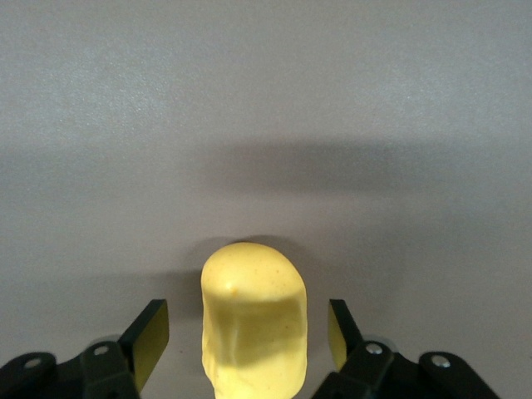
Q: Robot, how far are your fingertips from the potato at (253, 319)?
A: 1.5 centimetres
